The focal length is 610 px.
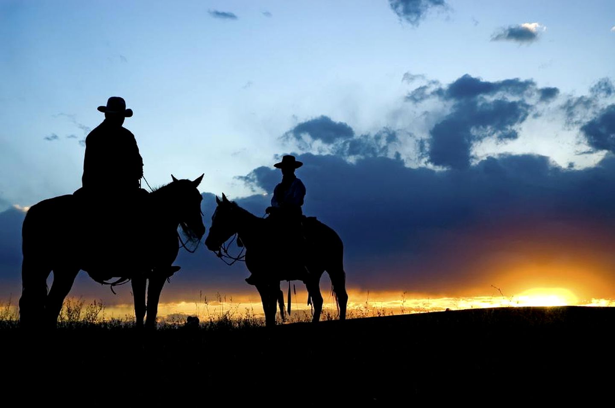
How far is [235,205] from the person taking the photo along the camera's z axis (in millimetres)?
14227

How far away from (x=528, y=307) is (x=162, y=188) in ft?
33.4

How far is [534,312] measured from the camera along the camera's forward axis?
590 inches

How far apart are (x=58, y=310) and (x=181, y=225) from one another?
2.59 m

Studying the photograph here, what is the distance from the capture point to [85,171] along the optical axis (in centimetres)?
1115

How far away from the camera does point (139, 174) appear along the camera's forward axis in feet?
37.7

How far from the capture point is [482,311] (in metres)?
15.9

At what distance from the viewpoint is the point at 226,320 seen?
15031 mm

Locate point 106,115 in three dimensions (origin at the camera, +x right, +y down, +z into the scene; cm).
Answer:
(-373, -164, 1132)

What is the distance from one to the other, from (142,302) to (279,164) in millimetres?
5349

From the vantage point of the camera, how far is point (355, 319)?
15352 millimetres

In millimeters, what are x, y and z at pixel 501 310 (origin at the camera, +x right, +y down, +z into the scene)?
(4931, 2713, 15578)

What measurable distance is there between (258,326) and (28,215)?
573 centimetres

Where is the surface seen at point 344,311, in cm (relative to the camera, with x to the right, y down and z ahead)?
(105, 301, 1712)

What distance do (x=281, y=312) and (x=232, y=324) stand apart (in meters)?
1.37

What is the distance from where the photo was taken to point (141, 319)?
1116 centimetres

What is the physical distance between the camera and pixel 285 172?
49.0ft
